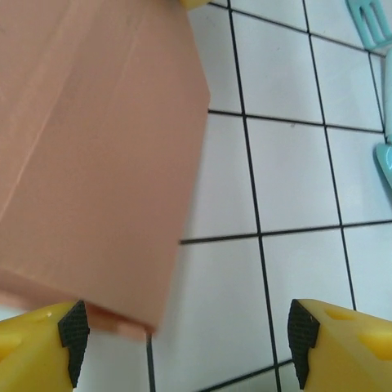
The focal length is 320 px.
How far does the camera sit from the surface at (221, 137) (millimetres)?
About 257 millimetres.

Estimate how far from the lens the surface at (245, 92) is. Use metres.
About 0.279 metres.

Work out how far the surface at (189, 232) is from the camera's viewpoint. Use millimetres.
About 228 millimetres.

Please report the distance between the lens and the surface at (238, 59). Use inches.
About 11.1 inches.

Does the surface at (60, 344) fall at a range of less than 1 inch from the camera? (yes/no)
No.

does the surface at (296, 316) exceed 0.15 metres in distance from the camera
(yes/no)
No.

